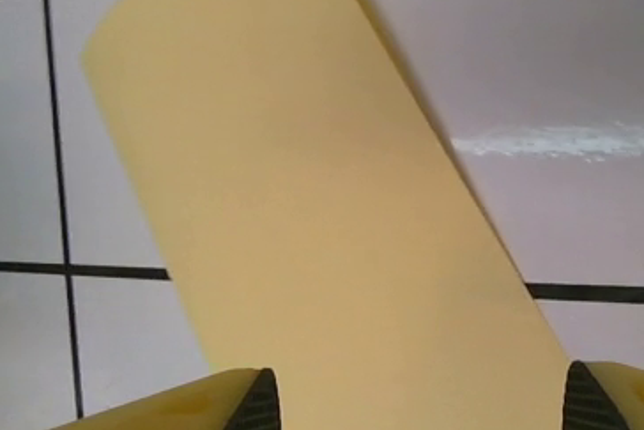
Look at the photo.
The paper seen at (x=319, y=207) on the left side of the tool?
Yes.

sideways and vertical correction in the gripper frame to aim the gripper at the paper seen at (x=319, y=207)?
2.7 cm to the left, 3.0 cm down.

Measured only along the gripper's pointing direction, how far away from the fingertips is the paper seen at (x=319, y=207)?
9.8 cm.

